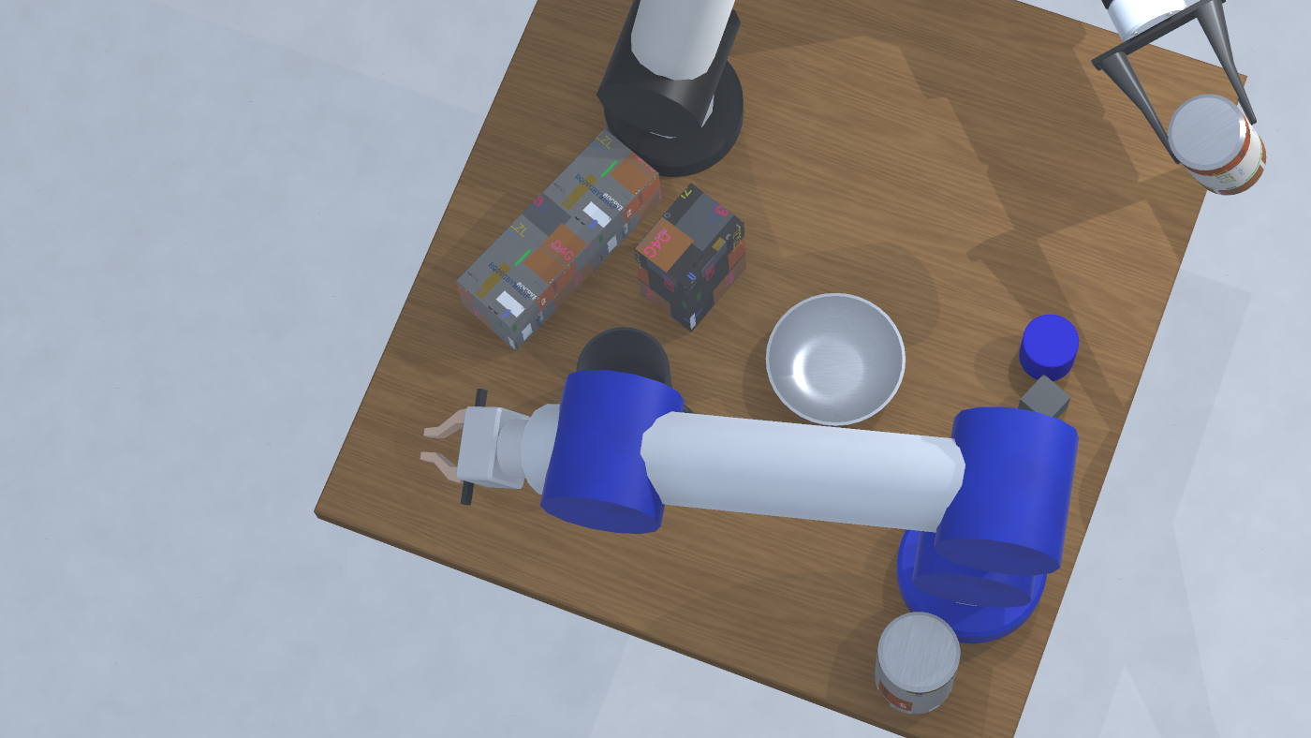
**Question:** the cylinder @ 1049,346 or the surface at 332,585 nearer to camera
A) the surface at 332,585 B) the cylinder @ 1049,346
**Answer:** B

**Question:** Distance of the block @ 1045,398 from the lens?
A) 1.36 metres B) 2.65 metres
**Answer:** B

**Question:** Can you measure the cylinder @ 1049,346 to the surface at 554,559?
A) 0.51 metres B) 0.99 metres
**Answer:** A

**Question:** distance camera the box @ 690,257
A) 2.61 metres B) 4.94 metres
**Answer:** A

